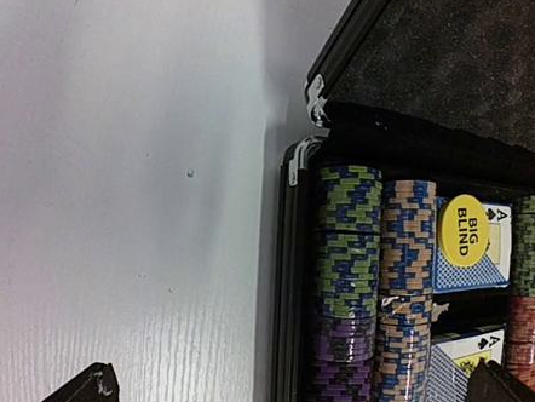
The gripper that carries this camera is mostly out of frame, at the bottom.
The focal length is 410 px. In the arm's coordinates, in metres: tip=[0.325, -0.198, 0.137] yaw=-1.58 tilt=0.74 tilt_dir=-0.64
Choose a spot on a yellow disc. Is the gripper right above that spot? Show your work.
Yellow disc: pixel (464, 223)
Spot straight below the gripper: (176, 307)
Offset right in the image ≈ 0.182 m
Offset up in the image ≈ 0.047 m
Image right, in the arm's axes = (cos(yaw), sin(yaw)) = (cos(-1.58), sin(-1.58)) = (-0.009, -1.000)
Image up, in the arm's axes = (-sin(yaw), cos(yaw)) = (1.000, -0.009)
Move = offset right × image right + offset up × image up = 0.182 × (-0.009, -1.000) + 0.047 × (1.000, -0.009) = (0.045, -0.182) m
Goal = tip + move = (0.325, -0.198) + (0.045, -0.182) = (0.370, -0.380) m
Length of the move = √(0.045² + (-0.182)²) = 0.187 m
Lined up (within 0.02 m)? 0.187 ≥ 0.02, so no
